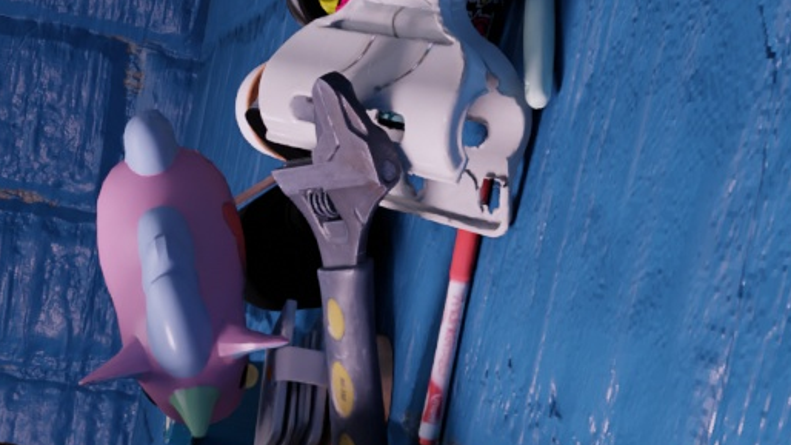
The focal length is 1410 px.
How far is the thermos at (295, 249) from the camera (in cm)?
94.6
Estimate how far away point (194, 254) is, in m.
0.806
